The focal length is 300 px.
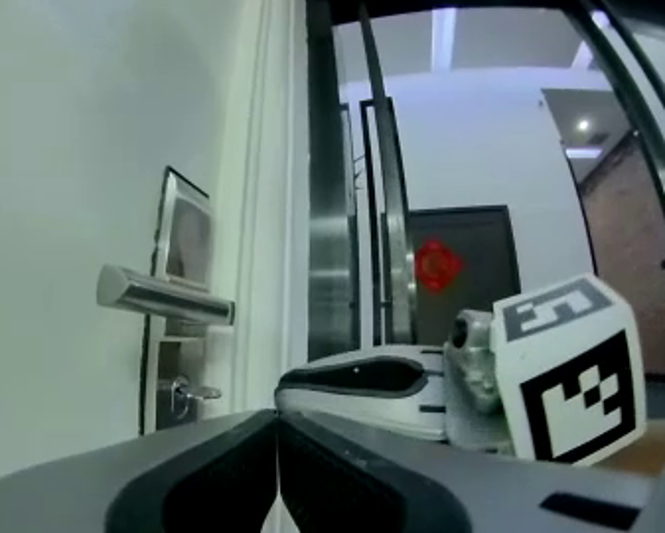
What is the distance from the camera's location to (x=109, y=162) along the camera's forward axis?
6.78 inches

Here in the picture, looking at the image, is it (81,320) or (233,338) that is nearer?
(81,320)

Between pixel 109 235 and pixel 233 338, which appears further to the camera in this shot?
pixel 233 338

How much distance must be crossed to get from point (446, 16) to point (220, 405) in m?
5.36

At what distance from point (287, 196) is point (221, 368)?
0.25 m

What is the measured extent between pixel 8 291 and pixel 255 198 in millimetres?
275

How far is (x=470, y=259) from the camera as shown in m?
3.86

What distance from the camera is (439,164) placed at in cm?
367.2

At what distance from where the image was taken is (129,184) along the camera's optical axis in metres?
0.19

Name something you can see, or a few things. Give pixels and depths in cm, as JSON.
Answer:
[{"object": "key", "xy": [186, 395], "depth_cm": 22.9}]

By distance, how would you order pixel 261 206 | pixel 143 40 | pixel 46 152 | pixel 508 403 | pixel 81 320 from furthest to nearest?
pixel 261 206 → pixel 143 40 → pixel 81 320 → pixel 46 152 → pixel 508 403

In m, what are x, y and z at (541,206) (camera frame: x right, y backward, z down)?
(2.792, -3.680, -0.780)

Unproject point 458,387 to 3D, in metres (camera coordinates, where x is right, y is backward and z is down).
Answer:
(0.063, -0.139, 0.058)

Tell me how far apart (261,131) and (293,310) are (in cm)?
24.8

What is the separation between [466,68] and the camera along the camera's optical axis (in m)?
3.64

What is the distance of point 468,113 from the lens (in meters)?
3.67

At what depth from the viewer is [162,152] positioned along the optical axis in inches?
9.09

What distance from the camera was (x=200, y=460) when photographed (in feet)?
0.21
